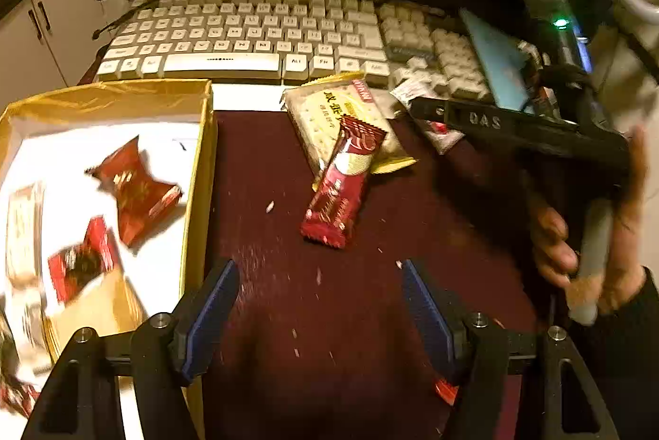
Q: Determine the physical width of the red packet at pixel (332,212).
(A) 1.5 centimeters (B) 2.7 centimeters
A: (B)
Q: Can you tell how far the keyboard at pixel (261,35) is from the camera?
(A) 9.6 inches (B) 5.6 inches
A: (A)
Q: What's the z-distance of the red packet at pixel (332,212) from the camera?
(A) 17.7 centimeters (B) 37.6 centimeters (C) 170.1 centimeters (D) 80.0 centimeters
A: (A)
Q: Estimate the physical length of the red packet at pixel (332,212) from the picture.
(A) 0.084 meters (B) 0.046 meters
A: (A)
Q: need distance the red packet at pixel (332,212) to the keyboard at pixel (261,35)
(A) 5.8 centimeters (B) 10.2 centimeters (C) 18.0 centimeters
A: (C)
